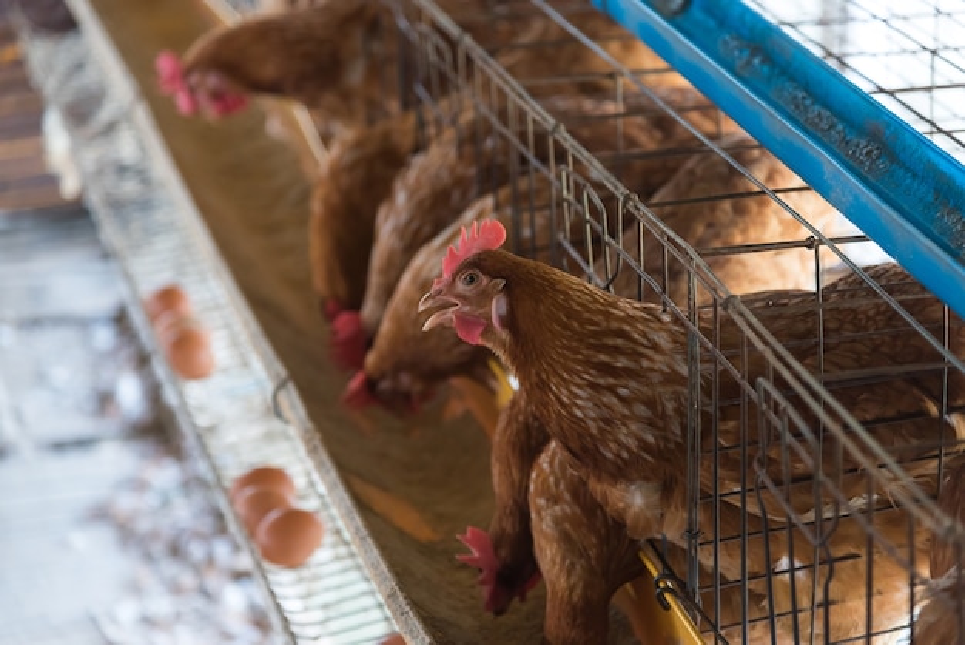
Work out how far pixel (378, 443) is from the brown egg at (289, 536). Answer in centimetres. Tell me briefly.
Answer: Approximately 16 cm.
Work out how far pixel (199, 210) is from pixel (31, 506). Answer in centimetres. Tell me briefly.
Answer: Approximately 43 cm.
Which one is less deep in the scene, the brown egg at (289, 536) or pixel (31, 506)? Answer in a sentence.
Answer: I'd say the brown egg at (289, 536).
